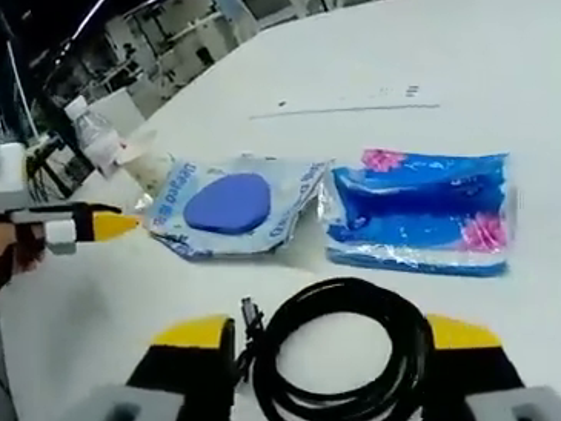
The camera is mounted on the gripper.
(1) How much is the distance from the surface at column 122, row 109 to the surface at column 183, row 132? Give it in meters. Roughly is fine. Answer in a sentence.
Solution: I'd say 1.71 m.
(2) does the surface at column 495, row 42 sit further than 0.7 m away from the lens
(Y/N)
Solution: N
(3) What's the length of the vector from the surface at column 255, row 149 to the surface at column 111, row 48? Give it in meters. Roughly is fine. Answer in a sentence.
Solution: They're about 5.55 m apart.
